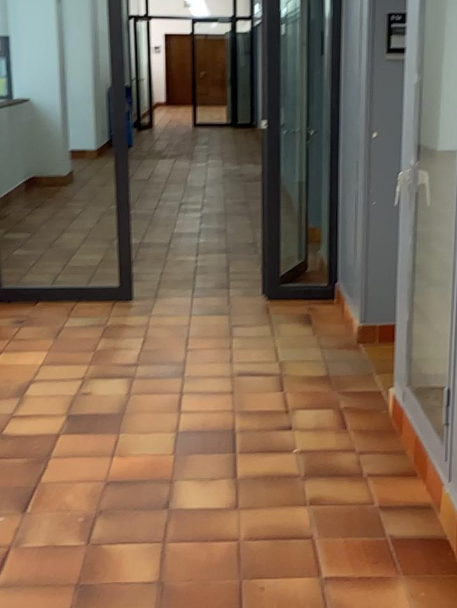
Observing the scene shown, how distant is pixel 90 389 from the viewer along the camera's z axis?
485 centimetres

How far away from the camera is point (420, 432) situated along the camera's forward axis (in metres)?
4.01

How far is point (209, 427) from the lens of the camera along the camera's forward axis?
4.38 metres

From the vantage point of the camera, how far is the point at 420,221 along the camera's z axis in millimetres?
3690

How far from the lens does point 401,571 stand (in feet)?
10.4

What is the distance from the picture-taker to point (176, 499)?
146 inches

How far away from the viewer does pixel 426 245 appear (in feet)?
12.0

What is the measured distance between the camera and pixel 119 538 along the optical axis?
3.43 metres
